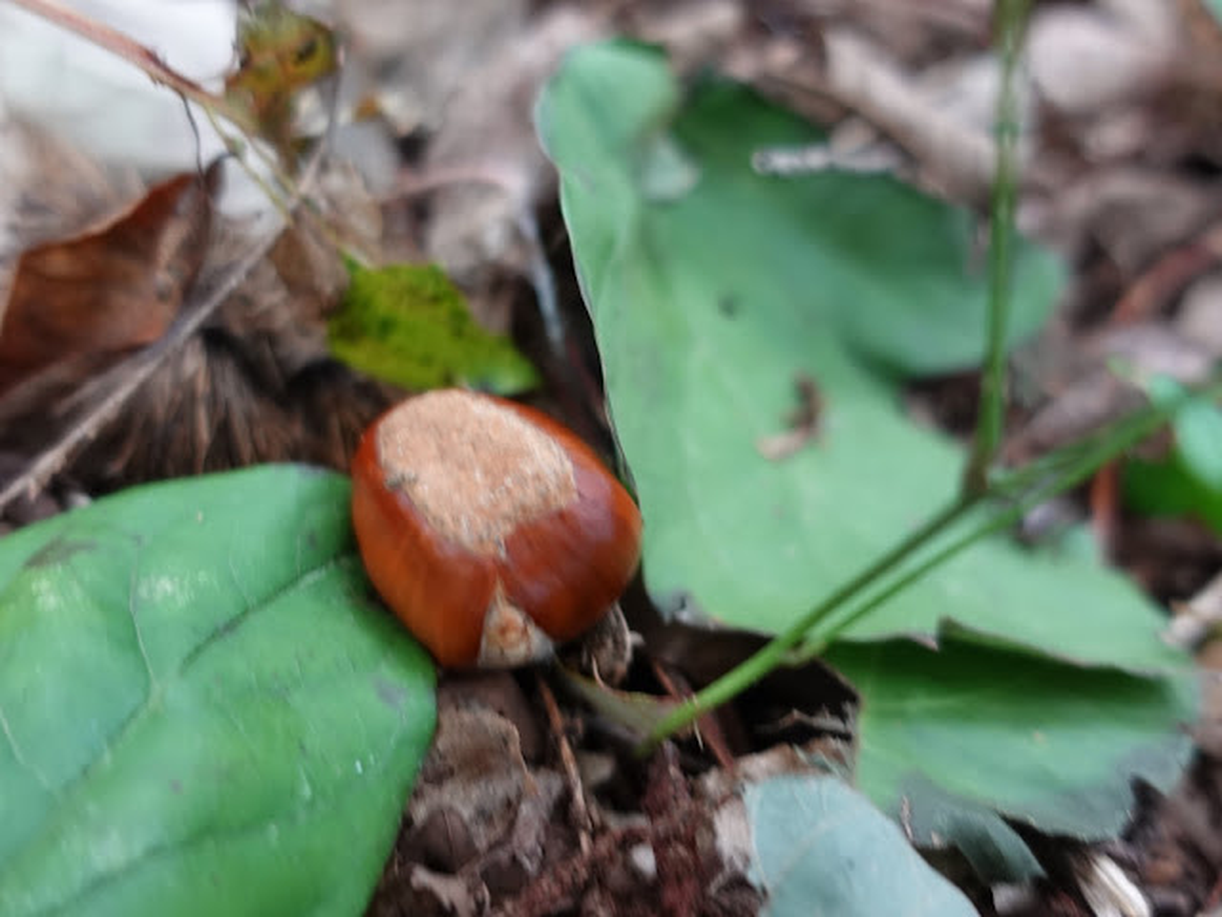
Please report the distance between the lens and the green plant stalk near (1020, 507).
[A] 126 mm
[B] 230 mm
[A]
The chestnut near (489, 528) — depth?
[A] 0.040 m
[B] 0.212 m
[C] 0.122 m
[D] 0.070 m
[C]
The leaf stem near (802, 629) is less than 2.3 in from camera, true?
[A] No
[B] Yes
[A]
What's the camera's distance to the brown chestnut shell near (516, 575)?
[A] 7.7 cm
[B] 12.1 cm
[B]
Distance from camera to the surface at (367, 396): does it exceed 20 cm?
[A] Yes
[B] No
[B]
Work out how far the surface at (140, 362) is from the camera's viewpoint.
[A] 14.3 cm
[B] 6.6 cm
[A]
